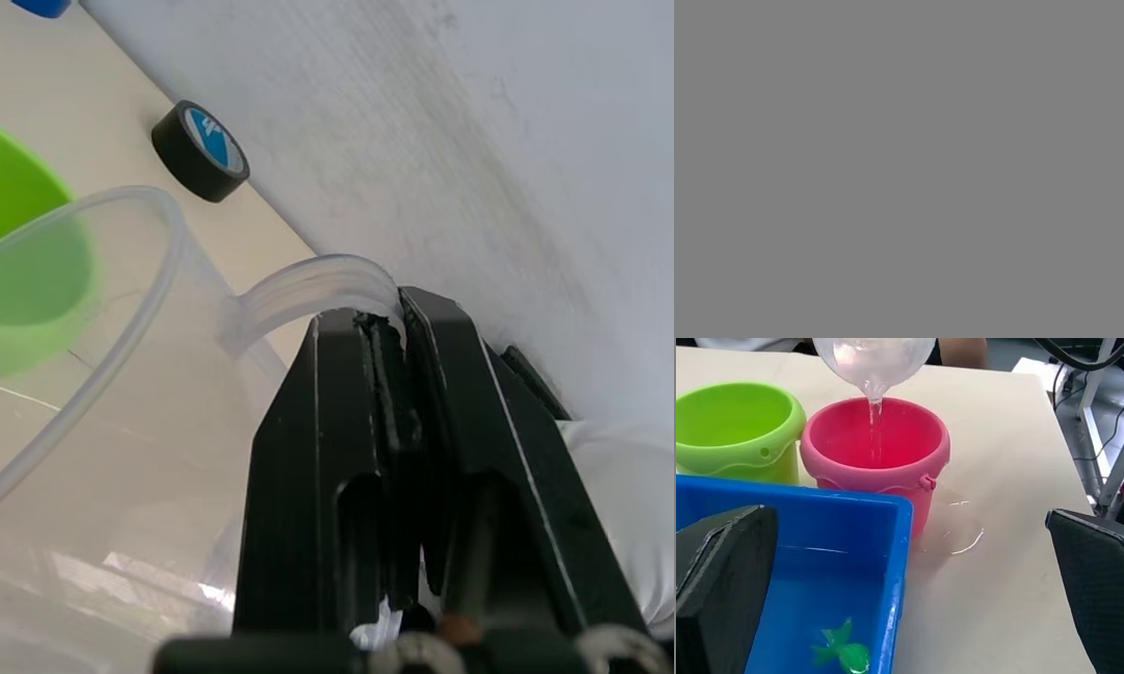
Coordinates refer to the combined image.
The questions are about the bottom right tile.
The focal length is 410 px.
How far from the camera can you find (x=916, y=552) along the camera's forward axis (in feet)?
1.136

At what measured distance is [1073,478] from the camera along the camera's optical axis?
437 millimetres

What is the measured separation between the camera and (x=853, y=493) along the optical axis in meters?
0.275

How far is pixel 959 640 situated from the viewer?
0.284m

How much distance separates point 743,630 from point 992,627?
0.248 m

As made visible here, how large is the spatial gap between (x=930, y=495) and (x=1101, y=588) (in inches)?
9.25

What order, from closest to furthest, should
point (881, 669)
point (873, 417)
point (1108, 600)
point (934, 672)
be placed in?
point (1108, 600) < point (881, 669) < point (934, 672) < point (873, 417)

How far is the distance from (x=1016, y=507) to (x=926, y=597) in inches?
5.60

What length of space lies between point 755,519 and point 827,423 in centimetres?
26.7

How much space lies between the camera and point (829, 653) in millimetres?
253

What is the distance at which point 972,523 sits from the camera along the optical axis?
1.234 ft

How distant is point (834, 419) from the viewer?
1.121 feet

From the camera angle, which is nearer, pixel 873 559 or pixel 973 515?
pixel 873 559

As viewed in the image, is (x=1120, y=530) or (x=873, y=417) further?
(x=873, y=417)

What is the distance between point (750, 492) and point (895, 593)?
0.417ft

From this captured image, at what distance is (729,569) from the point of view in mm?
67

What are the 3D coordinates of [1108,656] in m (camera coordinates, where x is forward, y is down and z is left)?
(0.074, 0.027, -0.038)

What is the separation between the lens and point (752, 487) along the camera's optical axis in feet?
0.909

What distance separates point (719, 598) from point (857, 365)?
27.3 centimetres

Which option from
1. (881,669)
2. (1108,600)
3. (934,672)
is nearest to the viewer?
(1108,600)

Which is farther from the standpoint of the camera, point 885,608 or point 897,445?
point 897,445

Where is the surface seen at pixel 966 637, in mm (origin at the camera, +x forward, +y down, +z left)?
(287, 92, -46)

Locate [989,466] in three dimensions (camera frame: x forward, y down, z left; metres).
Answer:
(0.447, -0.043, -0.097)
